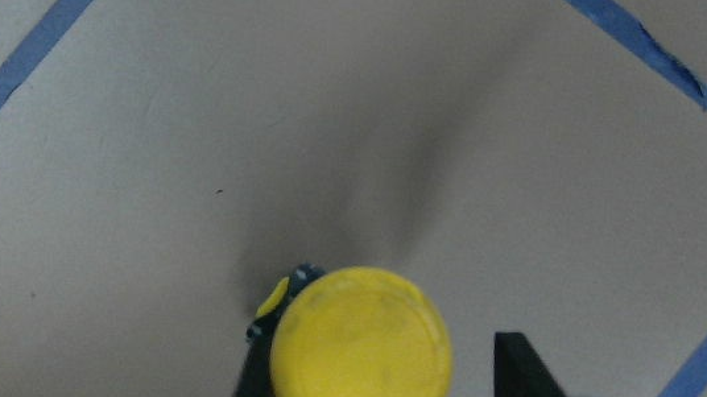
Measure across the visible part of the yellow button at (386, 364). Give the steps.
True size ≈ 3.9 cm
Edge pixels: (271, 364), (451, 364)
Apparent size = 451 − 271 = 180 px
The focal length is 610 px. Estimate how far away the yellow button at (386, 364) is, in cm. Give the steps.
Distance = focal length × true size ÷ apparent size = 610 × 3.9 ÷ 180 = 13.2 cm
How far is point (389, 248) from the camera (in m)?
0.205
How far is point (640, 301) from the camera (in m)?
0.199
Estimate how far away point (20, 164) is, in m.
0.214
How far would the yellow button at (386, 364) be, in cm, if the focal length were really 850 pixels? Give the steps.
Distance = focal length × true size ÷ apparent size = 850 × 3.9 ÷ 180 = 18.4 cm
